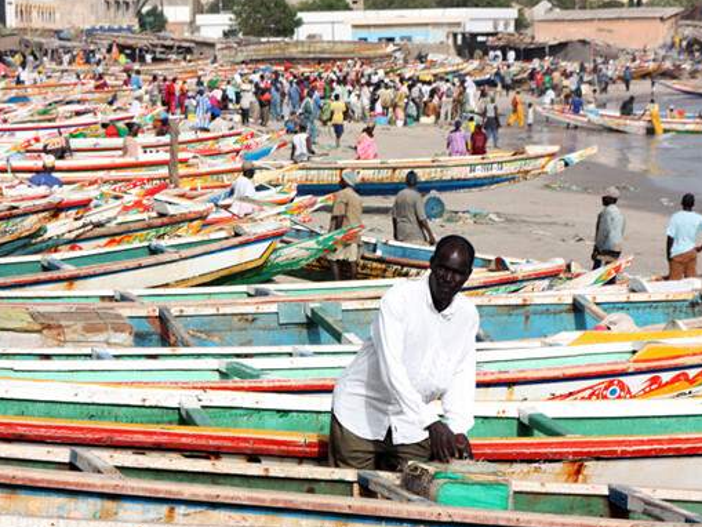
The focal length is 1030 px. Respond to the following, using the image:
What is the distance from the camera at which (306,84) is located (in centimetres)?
3670

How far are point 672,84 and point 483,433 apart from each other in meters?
50.9

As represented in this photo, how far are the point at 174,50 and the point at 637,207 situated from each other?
4556 cm

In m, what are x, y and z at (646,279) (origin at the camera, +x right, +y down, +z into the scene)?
(3.04, 0.16, 10.58)

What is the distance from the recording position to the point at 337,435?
5108mm

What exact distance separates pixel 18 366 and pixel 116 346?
4.24 ft

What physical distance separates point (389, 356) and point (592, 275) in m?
6.97

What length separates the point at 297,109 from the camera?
32365 mm

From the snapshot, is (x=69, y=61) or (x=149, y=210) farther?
(x=69, y=61)

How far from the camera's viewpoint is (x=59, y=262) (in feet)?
35.6

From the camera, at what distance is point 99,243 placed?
12.5 m

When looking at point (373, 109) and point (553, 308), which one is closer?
point (553, 308)

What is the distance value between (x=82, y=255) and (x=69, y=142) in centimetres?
859

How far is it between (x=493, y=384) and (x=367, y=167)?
1153 cm

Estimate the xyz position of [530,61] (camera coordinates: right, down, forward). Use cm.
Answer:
(1222, -1377, 7001)

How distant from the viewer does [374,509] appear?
4.74 meters

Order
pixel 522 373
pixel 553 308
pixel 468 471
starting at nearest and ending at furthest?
pixel 468 471 → pixel 522 373 → pixel 553 308

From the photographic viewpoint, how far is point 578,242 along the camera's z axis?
16419 mm

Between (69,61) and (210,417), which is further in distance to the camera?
(69,61)

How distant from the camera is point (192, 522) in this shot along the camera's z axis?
483 centimetres

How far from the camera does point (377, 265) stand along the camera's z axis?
1224 centimetres

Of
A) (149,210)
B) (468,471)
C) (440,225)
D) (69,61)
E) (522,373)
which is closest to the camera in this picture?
(468,471)

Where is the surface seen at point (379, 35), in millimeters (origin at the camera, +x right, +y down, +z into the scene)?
(2187, -17240, 77509)
